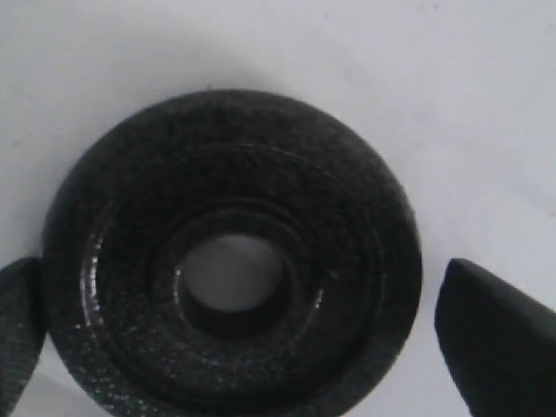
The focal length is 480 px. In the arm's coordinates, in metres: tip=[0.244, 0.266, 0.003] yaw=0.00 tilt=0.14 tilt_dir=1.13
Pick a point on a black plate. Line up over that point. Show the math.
Black plate: at (235, 170)
Where the gripper would land: (241, 289)
Gap right in the picture ≈ -0.002 m
Gap up in the picture ≈ 0.033 m
Picture right, in the arm's axes = (cos(yaw), sin(yaw)) = (cos(0.00), sin(0.00)) = (1.000, 0.000)
Picture up, in the arm's axes = (-sin(yaw), cos(yaw)) = (0.000, 1.000)
Move = gap right · picture right + gap up · picture up = -0.002 · (1.000, 0.000) + 0.033 · (0.000, 1.000) = (-0.002, 0.033) m
Goal = tip + move = (0.244, 0.266) + (-0.002, 0.033) = (0.242, 0.299) m
Distance to move = √((-0.002)² + 0.033²) = 0.033 m
Lined up to begin with (within 0.02 m)? 0.033 ≥ 0.02, so no
